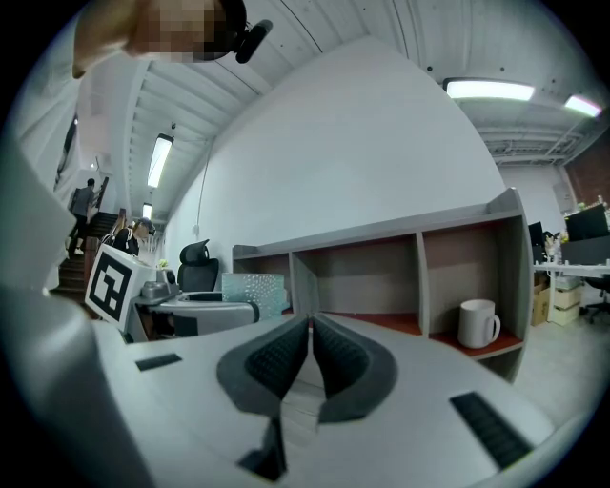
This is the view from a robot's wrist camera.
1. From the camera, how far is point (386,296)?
The z-distance from the camera to point (386,296) is 14.5 inches.
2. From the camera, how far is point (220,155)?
The z-distance from the camera to point (220,155) is 45.1 inches.
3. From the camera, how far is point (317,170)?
The z-distance from the camera to point (317,170) is 21.0 inches.
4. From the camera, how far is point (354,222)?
The z-distance from the camera to point (354,222) is 17.4 inches.
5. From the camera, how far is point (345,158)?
The z-distance from the camera to point (345,158) is 18.7 inches.
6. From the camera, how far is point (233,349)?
The z-distance from the camera to point (233,349) is 2.0 inches.
